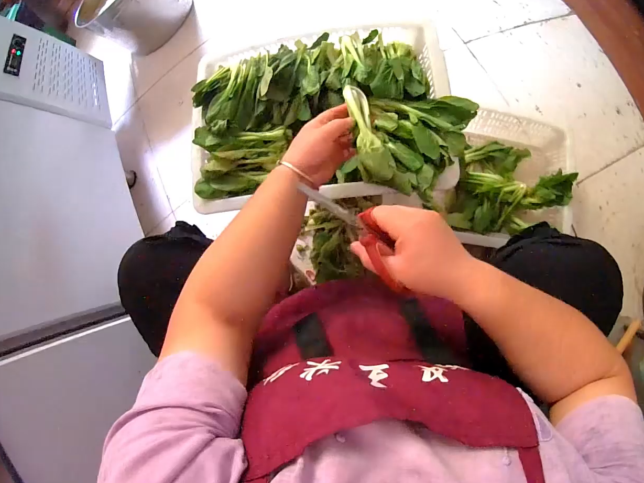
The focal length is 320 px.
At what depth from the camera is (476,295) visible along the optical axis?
0.256 meters

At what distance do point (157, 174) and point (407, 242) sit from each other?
3.163 feet

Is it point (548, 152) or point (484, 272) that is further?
point (548, 152)

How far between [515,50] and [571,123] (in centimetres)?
28.7

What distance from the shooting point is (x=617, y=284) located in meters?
0.289

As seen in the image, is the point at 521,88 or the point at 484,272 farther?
the point at 521,88

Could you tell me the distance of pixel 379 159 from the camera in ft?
1.212

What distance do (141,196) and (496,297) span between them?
1091 millimetres

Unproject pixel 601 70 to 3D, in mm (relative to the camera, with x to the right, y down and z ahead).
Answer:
(918, -635, 674)

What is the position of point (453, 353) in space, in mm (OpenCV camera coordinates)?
(170, 145, 378)

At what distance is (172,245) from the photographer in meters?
0.506

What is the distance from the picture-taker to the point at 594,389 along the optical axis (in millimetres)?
204

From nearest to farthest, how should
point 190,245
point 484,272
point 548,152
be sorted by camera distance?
point 484,272 → point 190,245 → point 548,152

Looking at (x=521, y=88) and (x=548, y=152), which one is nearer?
(x=548, y=152)

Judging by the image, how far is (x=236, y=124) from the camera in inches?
20.64

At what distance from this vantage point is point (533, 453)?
5.83 inches

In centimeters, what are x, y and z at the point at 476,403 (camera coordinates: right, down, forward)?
(10.7, 11.4, 18.8)

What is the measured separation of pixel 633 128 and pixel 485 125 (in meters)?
0.640

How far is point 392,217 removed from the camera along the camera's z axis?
29.1 centimetres

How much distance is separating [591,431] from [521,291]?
15.2 cm

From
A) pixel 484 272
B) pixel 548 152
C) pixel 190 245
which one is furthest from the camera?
pixel 548 152

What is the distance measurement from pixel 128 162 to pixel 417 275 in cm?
111.4

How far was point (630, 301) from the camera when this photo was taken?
0.645 m
